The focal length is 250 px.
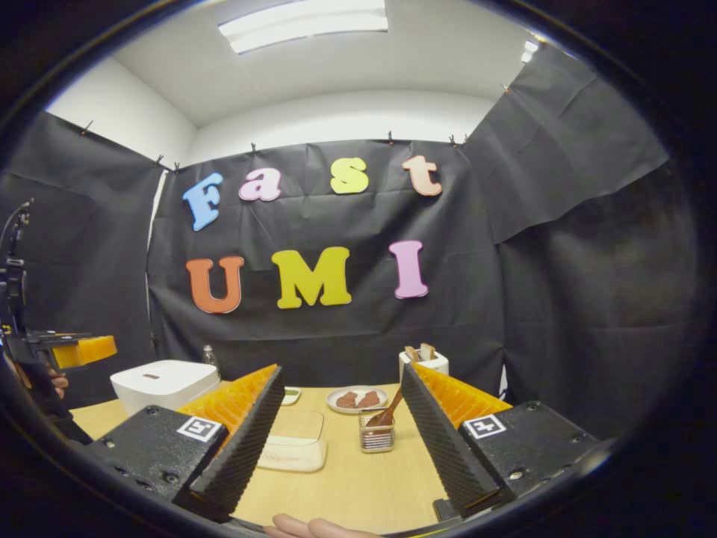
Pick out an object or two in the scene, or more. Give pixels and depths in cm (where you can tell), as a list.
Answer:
- clear square chopstick holder (377, 435)
- closed white rice cooker (163, 382): 34.0 cm
- light wooden table (372, 485)
- cream lidded rectangular box (295, 442): 41.7 cm

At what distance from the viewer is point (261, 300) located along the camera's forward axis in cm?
105.1

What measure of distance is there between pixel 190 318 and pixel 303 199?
2.965 ft

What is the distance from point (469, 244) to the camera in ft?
3.671

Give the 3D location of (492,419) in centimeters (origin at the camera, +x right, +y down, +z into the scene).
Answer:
(5.5, 6.6, 6.5)

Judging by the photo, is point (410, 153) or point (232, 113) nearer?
point (410, 153)

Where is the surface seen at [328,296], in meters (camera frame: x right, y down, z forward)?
(-0.140, 0.144, 1.100)

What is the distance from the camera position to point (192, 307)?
3.181ft

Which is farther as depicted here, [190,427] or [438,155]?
[438,155]

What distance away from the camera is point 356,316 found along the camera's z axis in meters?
1.094

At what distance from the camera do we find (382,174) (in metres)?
1.217

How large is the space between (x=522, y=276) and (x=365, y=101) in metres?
2.093

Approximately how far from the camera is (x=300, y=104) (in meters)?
1.731

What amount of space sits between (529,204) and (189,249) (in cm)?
165.5

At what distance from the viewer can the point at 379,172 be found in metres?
1.219

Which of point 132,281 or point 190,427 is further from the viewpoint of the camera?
point 132,281

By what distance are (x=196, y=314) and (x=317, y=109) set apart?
2107mm

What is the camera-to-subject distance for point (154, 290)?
3.064 ft
